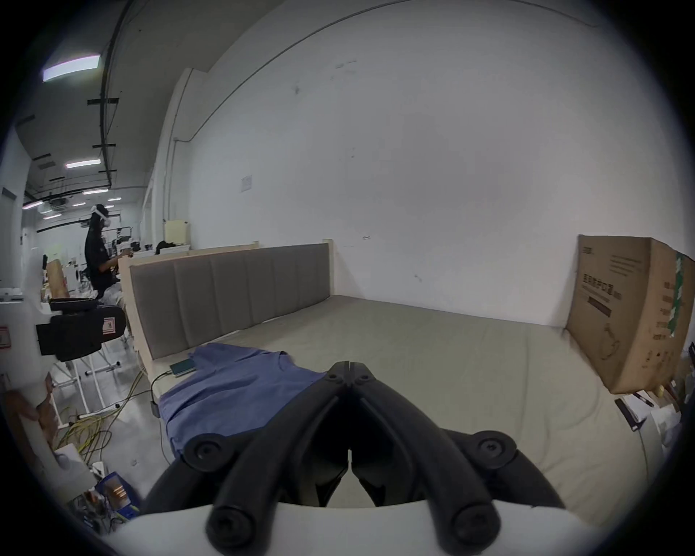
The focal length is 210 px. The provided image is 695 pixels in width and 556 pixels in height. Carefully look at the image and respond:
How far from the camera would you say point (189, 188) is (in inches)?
117.89

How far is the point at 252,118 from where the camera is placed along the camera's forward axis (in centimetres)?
169.0

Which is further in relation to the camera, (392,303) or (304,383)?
(392,303)

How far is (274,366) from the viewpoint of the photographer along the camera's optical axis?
582mm

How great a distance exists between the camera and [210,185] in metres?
2.351

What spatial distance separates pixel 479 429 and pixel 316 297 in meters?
1.083

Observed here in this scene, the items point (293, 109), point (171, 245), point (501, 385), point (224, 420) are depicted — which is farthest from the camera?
point (171, 245)

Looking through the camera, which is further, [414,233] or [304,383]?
[414,233]

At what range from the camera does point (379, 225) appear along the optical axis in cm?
118.5

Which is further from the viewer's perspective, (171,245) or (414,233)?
(171,245)

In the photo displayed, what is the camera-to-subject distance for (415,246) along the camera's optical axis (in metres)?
1.094

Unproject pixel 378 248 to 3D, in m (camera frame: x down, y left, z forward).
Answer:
(-0.178, -0.187, 1.217)

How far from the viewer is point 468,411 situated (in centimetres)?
36.8

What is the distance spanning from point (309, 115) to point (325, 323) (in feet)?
5.167

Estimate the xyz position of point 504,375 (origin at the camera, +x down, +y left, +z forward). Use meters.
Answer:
(0.298, -0.480, 0.464)

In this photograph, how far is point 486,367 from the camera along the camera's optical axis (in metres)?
0.525

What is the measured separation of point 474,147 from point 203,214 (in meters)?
3.418

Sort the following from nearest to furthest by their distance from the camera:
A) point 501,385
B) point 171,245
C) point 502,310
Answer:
point 501,385, point 502,310, point 171,245

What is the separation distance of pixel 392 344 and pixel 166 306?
84.6cm

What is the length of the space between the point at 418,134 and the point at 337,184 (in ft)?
2.013

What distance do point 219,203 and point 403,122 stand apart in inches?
93.07

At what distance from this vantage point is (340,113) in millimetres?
1169

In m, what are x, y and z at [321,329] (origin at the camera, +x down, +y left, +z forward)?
(0.220, 0.112, 0.866)
